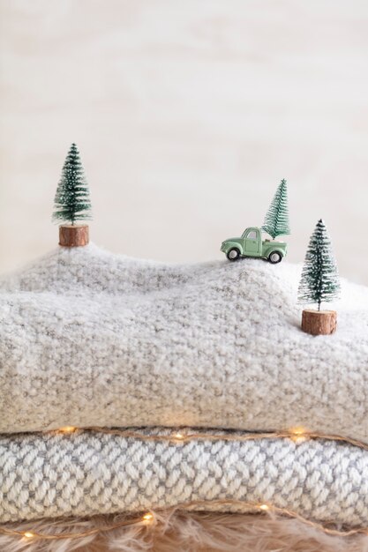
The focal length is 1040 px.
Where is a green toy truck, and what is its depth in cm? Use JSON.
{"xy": [254, 247], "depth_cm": 73.9}
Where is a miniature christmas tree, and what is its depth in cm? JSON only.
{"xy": [319, 282], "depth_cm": 69.7}
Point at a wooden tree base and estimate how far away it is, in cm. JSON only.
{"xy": [319, 322], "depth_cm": 67.8}
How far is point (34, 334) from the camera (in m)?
0.68
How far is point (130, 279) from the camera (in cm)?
77.4
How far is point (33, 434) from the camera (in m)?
0.68
